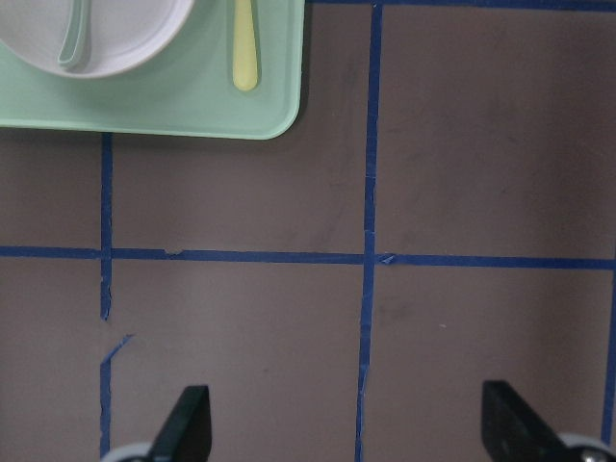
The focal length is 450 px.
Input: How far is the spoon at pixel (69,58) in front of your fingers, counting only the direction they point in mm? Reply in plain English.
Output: About 259 millimeters, forward only.
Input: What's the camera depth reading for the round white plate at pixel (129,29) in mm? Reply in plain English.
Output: I'd say 397 millimeters.
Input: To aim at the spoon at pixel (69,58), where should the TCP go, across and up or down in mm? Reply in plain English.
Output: Move the gripper 231 millimeters to the left and 189 millimeters up.
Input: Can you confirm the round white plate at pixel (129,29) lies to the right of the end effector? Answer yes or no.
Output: no
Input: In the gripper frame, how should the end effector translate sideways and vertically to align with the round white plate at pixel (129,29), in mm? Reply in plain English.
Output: In the end effector's frame, pointing the fingers straight at the round white plate at pixel (129,29) calls for a shift of 175 millimeters to the left and 213 millimeters up.
